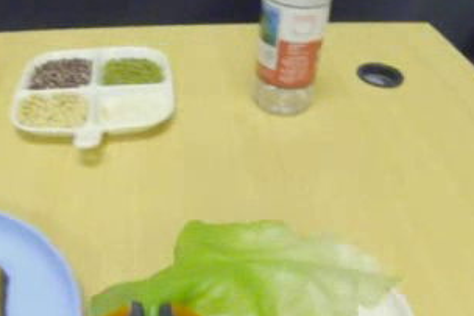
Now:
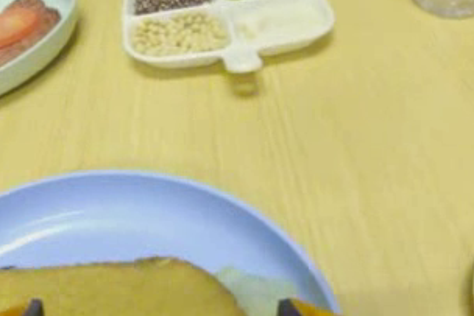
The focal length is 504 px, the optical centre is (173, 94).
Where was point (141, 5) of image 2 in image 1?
[34, 80]
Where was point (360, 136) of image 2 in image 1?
[157, 204]
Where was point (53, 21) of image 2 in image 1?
out of view
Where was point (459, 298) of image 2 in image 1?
out of view
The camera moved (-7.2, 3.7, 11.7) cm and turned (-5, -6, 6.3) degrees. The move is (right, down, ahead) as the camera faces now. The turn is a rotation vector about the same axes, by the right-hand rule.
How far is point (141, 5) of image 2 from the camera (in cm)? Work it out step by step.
Same point in image 1: (34, 80)
Lens distortion: too large to triangulate
Estimated depth ≈ 43.5 cm
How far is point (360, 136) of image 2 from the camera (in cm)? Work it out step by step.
Same point in image 1: (157, 204)
Lens distortion: too large to triangulate
Estimated depth ≈ 27.9 cm
